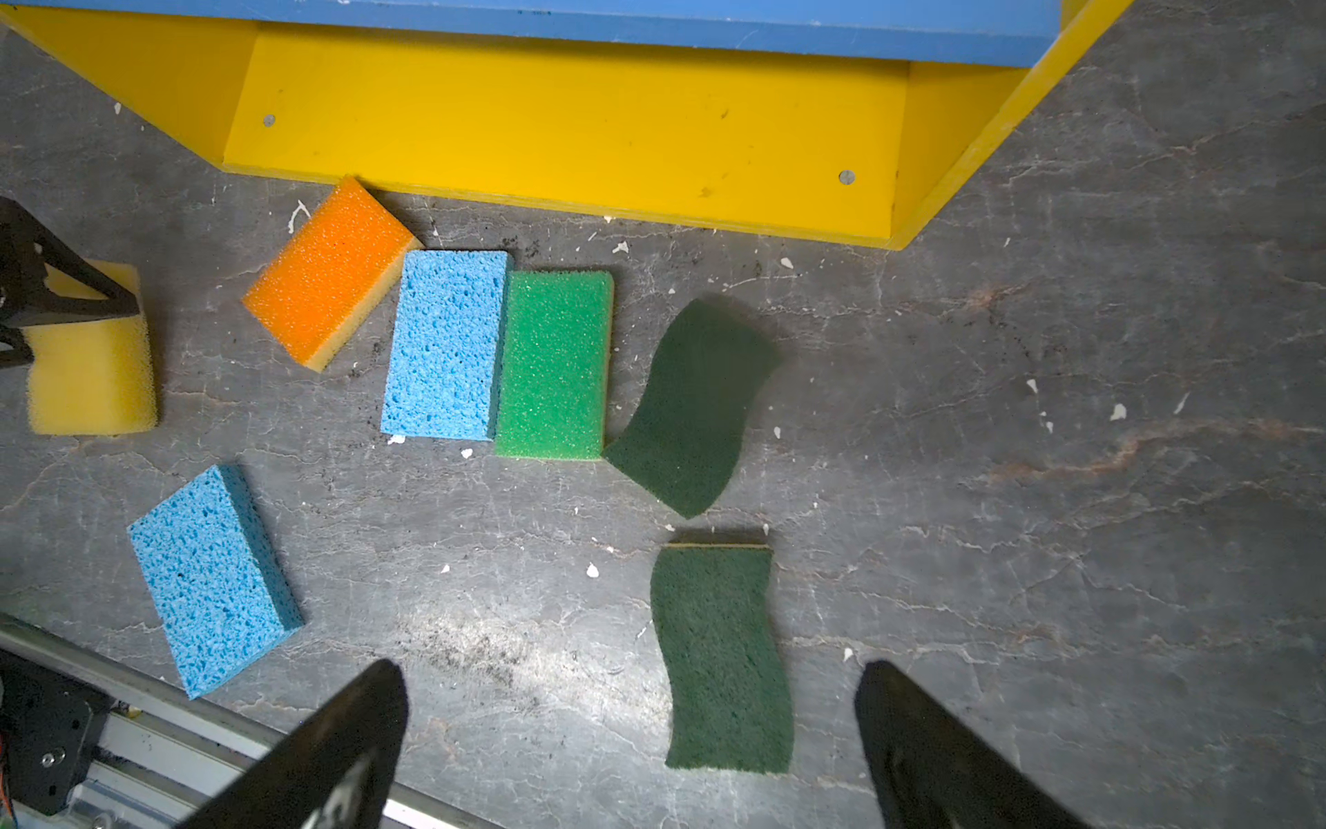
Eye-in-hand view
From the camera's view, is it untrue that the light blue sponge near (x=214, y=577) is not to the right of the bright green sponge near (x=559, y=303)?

no

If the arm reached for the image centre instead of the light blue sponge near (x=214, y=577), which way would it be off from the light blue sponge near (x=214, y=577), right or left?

right

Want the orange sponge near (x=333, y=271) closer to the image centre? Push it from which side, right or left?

left

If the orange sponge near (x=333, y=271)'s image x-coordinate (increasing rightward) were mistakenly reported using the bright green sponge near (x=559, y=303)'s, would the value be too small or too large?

too large

